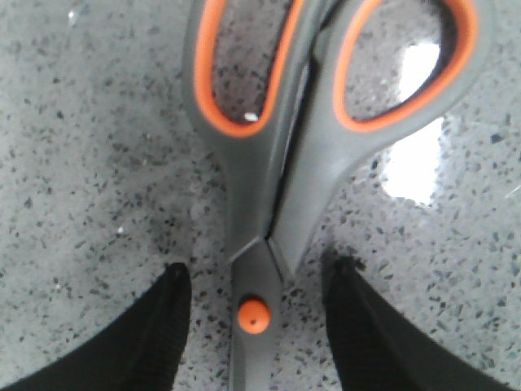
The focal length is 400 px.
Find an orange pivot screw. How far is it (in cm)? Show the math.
Pixel: (254, 314)
Opposite edges: (253, 296), (253, 334)
Size in pixels = 334 - 296 = 38 px
True size ~ 1.2 cm
Distance from the camera = focal length * true size / size in pixels = 400 * 1.2 / 38 = 12.6 cm
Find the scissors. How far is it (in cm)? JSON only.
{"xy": [277, 163], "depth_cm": 11.7}
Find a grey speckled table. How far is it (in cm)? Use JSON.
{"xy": [98, 163], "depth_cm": 13.1}
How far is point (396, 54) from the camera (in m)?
0.12
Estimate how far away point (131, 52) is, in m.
0.12
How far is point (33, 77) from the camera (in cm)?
13.0
